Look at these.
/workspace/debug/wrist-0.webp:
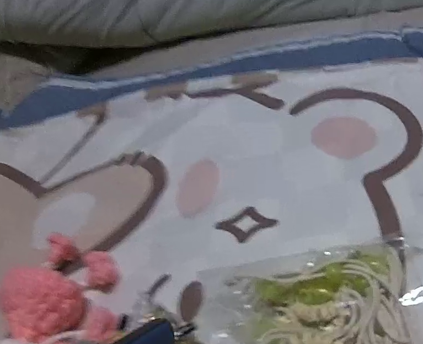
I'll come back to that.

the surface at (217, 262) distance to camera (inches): 9
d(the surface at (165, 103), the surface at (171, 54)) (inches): 7
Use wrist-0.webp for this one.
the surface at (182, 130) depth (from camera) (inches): 13
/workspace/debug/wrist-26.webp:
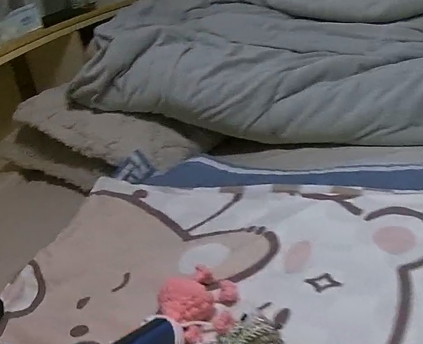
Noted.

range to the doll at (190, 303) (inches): 15
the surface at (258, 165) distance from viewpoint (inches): 27
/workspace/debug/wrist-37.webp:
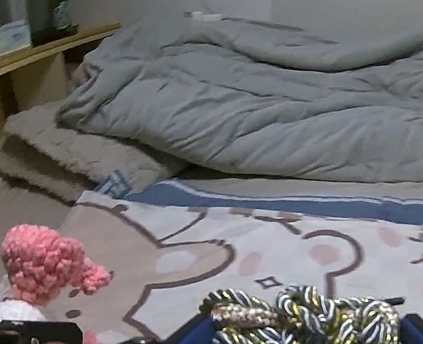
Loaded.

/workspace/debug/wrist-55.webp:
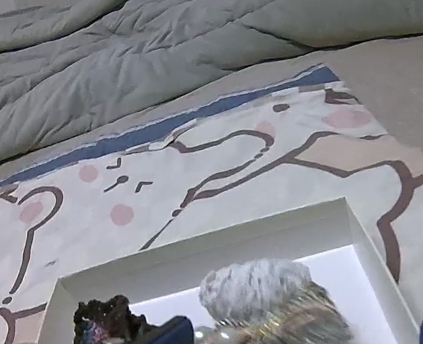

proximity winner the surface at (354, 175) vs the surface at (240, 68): surface at (354, 175)
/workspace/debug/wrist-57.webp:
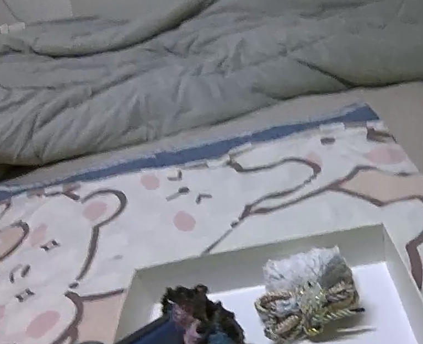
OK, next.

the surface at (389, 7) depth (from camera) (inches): 37
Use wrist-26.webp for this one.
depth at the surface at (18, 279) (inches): 20
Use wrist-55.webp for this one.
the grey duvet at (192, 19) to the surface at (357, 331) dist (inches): 27
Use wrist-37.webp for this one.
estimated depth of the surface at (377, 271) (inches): 19
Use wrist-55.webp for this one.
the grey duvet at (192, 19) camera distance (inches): 31
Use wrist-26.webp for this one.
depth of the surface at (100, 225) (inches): 23
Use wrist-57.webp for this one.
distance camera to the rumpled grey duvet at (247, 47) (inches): 34
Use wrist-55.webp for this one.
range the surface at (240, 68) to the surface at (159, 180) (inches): 14
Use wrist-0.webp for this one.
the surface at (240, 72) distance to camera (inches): 15
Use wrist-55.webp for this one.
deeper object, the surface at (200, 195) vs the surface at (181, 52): surface at (181, 52)
